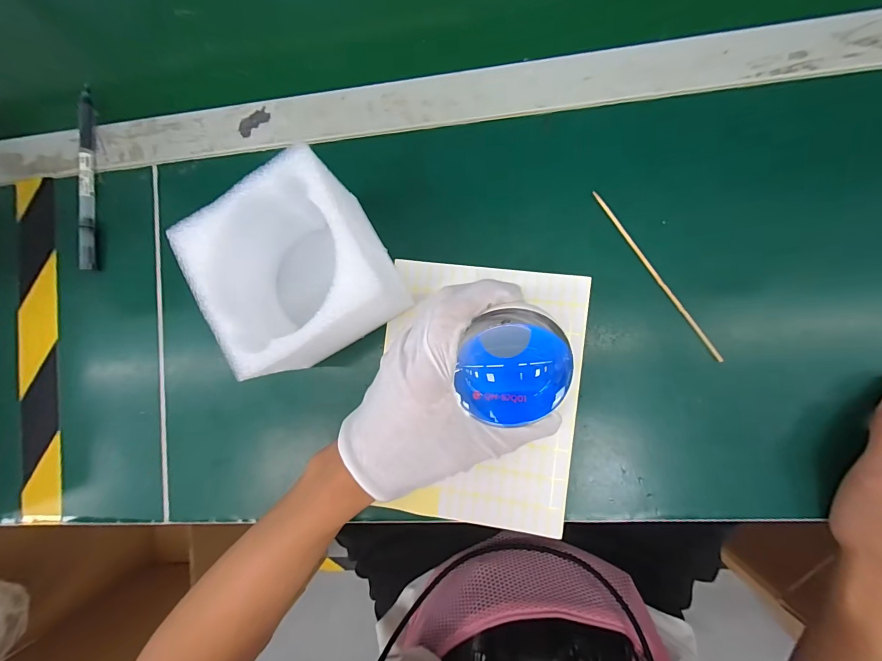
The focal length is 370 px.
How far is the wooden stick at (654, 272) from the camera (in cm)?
26.8
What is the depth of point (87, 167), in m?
0.31
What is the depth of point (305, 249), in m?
0.21
